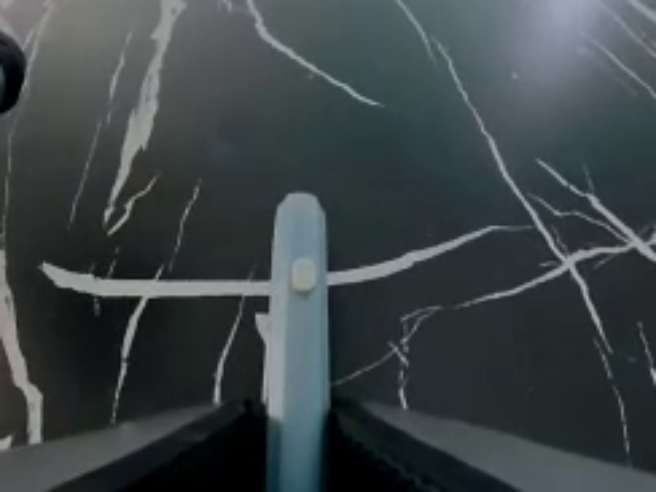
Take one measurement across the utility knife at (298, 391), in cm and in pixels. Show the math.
Physical size ≈ 1.8 cm
Opposite edges: (262, 391), (329, 391)
Size in the image = 329 - 262 = 67 px
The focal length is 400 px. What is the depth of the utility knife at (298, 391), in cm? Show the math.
Distance = focal length * physical size / size in the image = 400 * 1.8 / 67 = 10.7 cm
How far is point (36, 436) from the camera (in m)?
0.11
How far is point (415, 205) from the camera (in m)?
0.15
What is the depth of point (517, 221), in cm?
14.2
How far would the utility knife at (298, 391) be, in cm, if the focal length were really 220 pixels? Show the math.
Distance = focal length * physical size / size in the image = 220 * 1.8 / 67 = 5.9 cm
